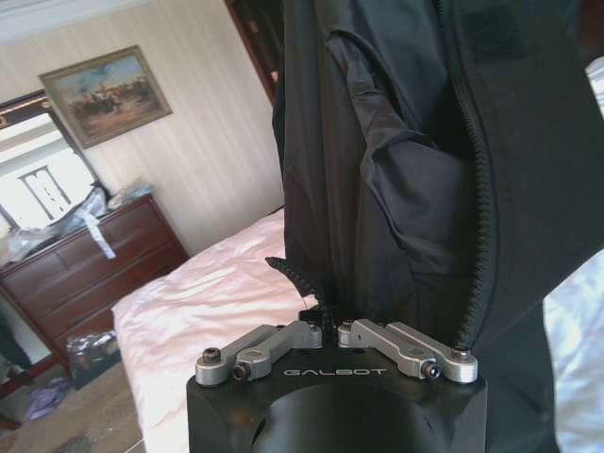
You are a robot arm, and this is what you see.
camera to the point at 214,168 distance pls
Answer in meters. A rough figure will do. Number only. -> 3.64
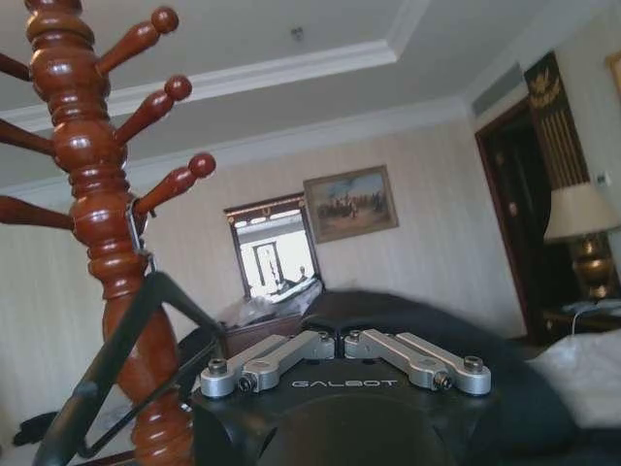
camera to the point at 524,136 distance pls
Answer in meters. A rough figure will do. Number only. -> 3.48
